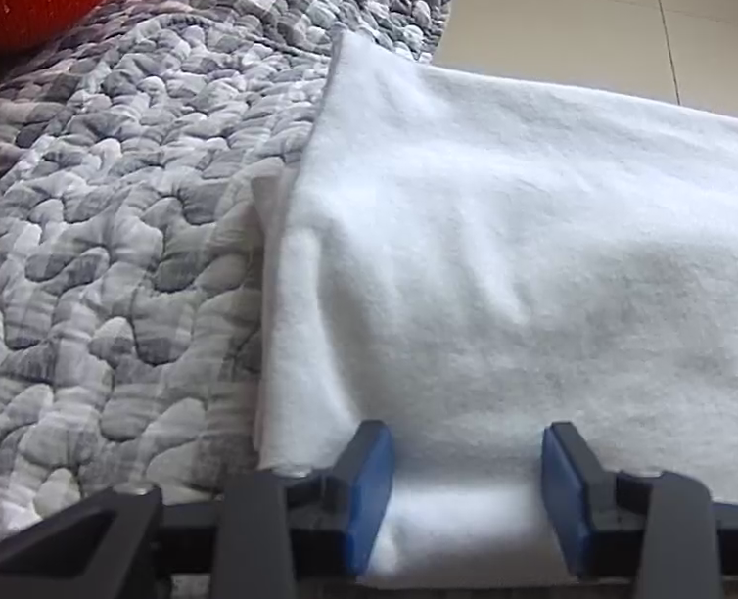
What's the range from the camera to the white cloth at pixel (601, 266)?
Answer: roughly 7 inches
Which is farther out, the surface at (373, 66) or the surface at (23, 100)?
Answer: the surface at (23, 100)
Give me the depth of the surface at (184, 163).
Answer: roughly 10 inches
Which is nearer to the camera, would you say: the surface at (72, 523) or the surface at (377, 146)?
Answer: the surface at (72, 523)
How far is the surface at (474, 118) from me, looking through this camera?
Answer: roughly 9 inches
